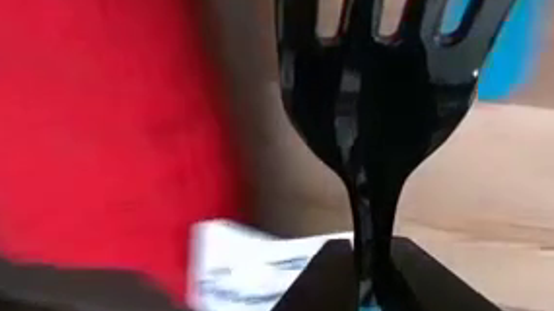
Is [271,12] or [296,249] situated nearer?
[271,12]

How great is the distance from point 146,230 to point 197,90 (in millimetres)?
59

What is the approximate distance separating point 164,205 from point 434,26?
12.0 centimetres

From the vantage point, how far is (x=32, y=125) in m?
0.18

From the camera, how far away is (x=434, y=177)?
178 millimetres

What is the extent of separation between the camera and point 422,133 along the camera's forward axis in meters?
0.09

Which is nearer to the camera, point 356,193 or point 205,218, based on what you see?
point 356,193

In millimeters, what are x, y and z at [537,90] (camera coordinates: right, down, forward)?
(62, -16, 147)

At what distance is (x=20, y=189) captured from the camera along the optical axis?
20.0cm

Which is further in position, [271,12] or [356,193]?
[271,12]

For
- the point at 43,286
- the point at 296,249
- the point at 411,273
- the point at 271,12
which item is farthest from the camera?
the point at 43,286

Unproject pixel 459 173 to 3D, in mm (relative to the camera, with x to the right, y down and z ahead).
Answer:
(51, 5, 174)

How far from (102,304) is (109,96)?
13.7 centimetres

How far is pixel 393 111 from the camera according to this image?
3.54 inches

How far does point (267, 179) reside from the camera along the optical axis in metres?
0.19

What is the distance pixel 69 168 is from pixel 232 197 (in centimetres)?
5.1

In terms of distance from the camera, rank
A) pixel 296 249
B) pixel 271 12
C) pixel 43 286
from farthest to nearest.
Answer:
pixel 43 286 → pixel 296 249 → pixel 271 12

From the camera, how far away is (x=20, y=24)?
6.27 inches

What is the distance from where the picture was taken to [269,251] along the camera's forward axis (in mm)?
182

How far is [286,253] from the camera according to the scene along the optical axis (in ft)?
0.60

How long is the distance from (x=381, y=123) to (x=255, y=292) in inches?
4.45

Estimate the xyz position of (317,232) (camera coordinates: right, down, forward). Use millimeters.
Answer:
(13, 24, 195)

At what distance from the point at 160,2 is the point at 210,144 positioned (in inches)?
1.65
